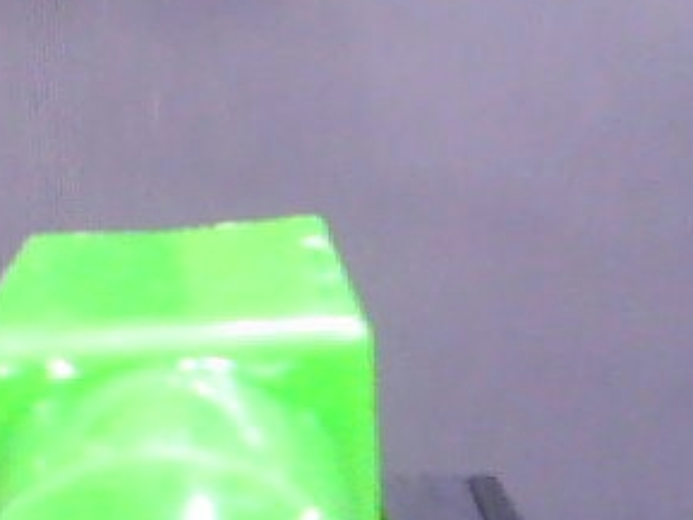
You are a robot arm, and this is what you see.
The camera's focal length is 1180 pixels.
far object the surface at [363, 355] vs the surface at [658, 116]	surface at [658, 116]
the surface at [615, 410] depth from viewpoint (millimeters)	475
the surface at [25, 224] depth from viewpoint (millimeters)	534
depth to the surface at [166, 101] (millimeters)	625
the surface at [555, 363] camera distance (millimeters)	494
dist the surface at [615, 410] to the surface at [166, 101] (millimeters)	284
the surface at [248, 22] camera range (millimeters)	703
